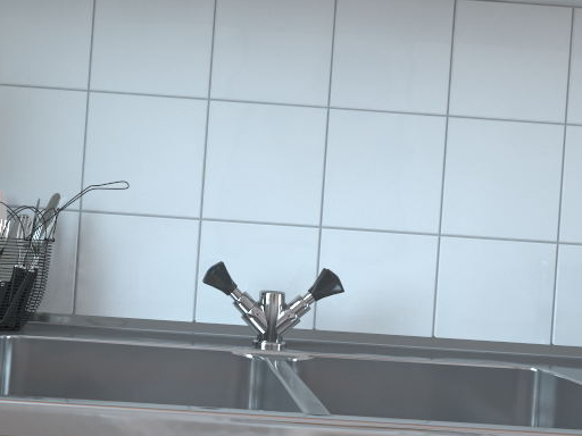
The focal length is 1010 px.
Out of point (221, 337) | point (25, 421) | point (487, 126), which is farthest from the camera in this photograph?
point (487, 126)

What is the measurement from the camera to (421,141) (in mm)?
1596

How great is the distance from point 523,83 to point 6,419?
1044 millimetres

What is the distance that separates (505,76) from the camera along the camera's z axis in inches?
63.5

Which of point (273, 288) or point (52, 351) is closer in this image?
point (52, 351)

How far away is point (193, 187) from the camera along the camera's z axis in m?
1.55

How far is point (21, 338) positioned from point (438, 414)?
0.59m

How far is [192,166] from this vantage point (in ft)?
5.09

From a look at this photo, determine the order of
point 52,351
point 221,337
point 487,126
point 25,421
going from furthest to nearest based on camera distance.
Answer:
1. point 487,126
2. point 221,337
3. point 52,351
4. point 25,421

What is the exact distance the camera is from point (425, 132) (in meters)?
1.60

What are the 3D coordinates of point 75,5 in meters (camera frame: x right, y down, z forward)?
(-0.33, -0.33, 1.53)

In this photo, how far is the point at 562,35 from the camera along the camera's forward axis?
63.9 inches

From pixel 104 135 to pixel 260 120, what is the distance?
9.6 inches

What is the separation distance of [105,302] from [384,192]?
0.47 metres

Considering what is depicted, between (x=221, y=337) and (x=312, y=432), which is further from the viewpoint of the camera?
(x=221, y=337)

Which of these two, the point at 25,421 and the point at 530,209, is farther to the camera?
the point at 530,209

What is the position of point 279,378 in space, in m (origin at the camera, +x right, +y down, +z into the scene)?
(-0.01, 0.19, 1.18)

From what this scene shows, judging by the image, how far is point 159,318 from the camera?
5.07 ft

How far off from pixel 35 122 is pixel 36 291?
291 mm

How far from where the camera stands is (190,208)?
1.55m

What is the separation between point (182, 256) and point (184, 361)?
8.8 inches

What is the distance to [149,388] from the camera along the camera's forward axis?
1371mm

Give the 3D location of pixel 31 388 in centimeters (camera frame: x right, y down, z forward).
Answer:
(-36, 23, 135)
